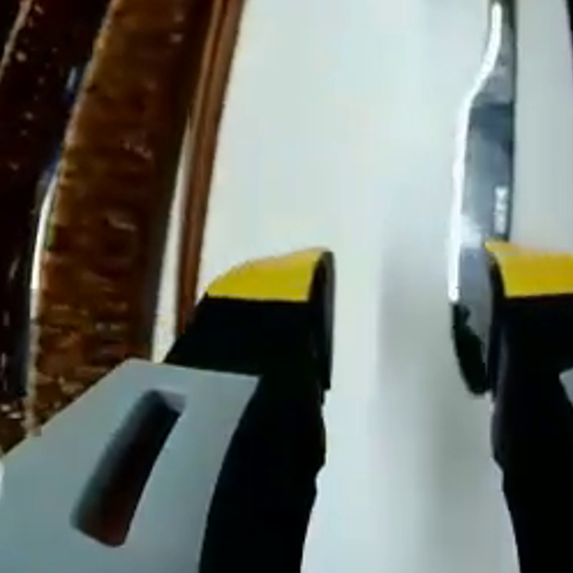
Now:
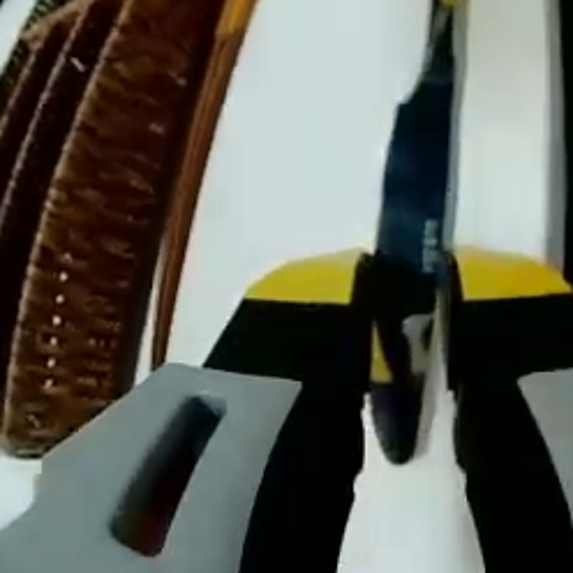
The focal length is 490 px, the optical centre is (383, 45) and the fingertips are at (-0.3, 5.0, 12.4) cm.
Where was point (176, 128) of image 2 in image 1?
[173, 90]
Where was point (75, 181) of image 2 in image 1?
[83, 148]
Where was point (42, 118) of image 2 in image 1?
[6, 73]
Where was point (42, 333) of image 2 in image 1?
[57, 328]
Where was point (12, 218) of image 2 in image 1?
out of view
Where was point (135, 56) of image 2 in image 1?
[139, 10]
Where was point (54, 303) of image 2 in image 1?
[63, 288]
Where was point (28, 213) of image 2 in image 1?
[1, 182]
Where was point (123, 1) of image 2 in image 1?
out of view
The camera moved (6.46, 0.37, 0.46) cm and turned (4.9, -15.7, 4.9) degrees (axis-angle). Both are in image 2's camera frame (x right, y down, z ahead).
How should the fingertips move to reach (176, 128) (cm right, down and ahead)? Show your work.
Same point in image 1: (173, 90)
Lens distortion: noticeable, but triangulation still works here
Without the rotation = (173, 90) rotated by (-4.9, 15.7, -4.9) degrees = (323, 139)
Shift in x = 323 - 176 = 147 px
Pixels from centre = 323 - 383 = -60 px
Depth = (focal length * move right - pixels from centre * move ahead) / shift = (490 * 6.46 - (-60) * 0.46) / 147 = (3165.4 - (-27.6)) / 147 = 3193 / 147 = 21.7 cm
Right of the camera ~ -9.9 cm
Down from the camera ~ 4.0 cm
From the fingertips = (right, down, depth) - fingertips = (-9.9, 4.0, 21.7) - (-0.3, 5.0, 12.4) = (-9.6, -1.0, 9.3) cm
Is that point where the fingertips would close? no
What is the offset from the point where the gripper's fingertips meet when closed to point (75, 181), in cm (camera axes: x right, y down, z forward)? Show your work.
Same point in image 1: (83, 148)
Lens distortion: too large to triangulate
Depth ~ 16.5 cm
Right of the camera ~ -12.6 cm
Down from the camera ~ 5.5 cm
From the fingertips = (right, down, depth) - fingertips = (-12.6, 5.5, 16.5) - (-0.3, 5.0, 12.4) = (-12.3, 0.5, 4.1) cm
Is that point where the fingertips would close? no
